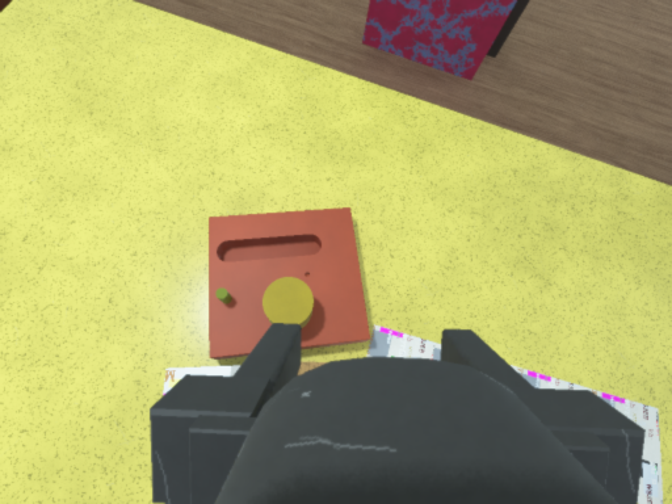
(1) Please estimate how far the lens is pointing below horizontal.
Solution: 70°
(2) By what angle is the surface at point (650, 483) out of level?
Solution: 0°
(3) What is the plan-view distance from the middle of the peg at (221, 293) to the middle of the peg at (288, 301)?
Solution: 2 in
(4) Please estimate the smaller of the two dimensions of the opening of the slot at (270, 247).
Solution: 1 in
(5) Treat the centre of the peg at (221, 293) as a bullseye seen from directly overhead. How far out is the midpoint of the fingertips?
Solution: 5 in
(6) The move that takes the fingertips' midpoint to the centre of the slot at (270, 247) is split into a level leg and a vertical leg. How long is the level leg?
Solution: 5 in
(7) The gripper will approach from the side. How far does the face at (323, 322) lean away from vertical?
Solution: 90°
